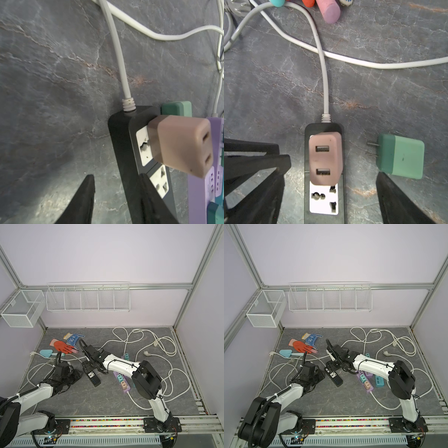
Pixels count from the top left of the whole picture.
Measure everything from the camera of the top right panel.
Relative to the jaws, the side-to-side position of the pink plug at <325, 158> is 0.2 cm left.
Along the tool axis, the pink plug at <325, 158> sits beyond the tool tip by 1.8 cm.
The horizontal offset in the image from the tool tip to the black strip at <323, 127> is 0.5 cm left.
